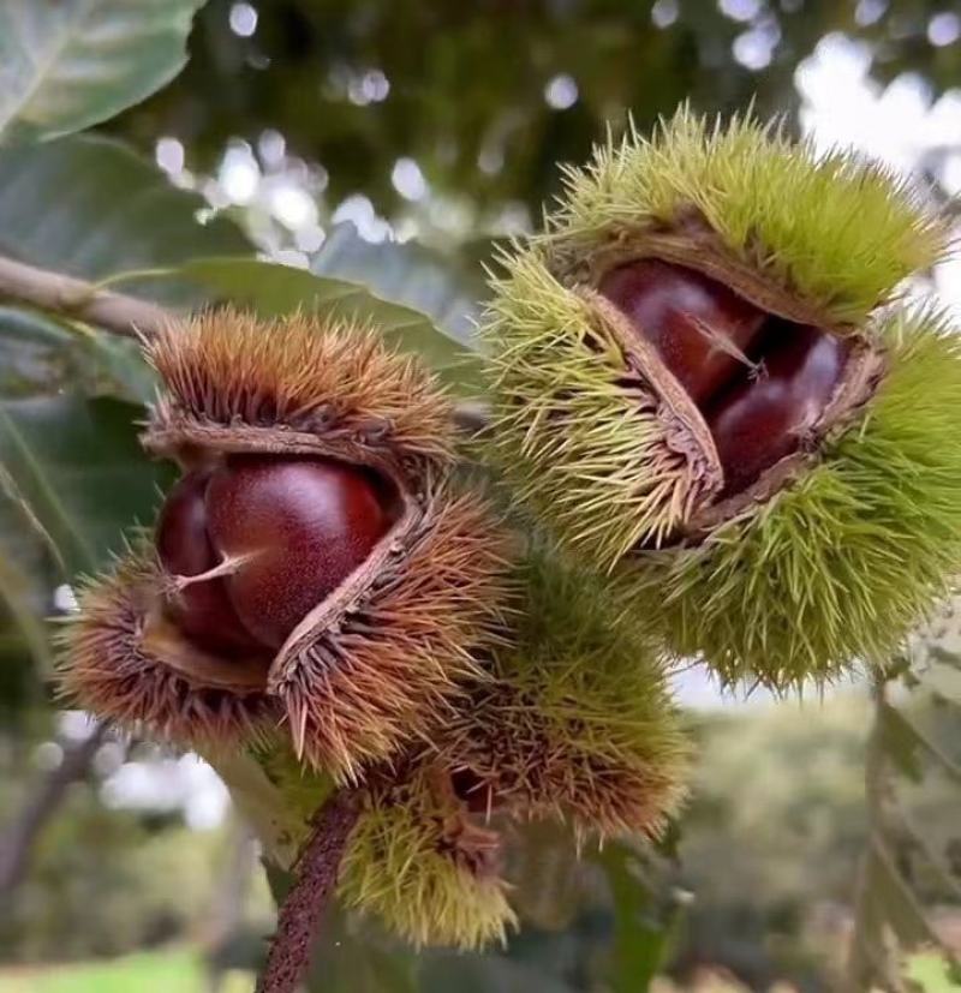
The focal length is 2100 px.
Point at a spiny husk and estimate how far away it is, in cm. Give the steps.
Pixel: (407, 573)
Edge pixels: (263, 321), (433, 724)
Size in the image = √((433 - 263)² + (724 - 321)²) = 437 px
True size ≈ 6.3 cm
Distance from the camera = focal length × true size / size in the image = 2100 × 6.3 / 437 = 30.3 cm
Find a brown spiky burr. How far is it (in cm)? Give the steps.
Pixel: (298, 544)
Edge pixels: (294, 317), (312, 764)
Size in the image = √((312 - 294)² + (764 - 317)²) = 447 px
True size ≈ 6.5 cm
Distance from the camera = focal length × true size / size in the image = 2100 × 6.5 / 447 = 30.5 cm
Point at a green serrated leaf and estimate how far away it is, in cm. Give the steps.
Pixel: (336, 304)
Edge pixels: (187, 263), (478, 364)
Size in the image = √((478 - 187)² + (364 - 263)²) = 308 px
True size ≈ 5.2 cm
Distance from the camera = focal length × true size / size in the image = 2100 × 5.2 / 308 = 35.5 cm
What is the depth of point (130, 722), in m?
0.311
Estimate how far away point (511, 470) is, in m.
0.305
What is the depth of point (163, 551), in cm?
30.7
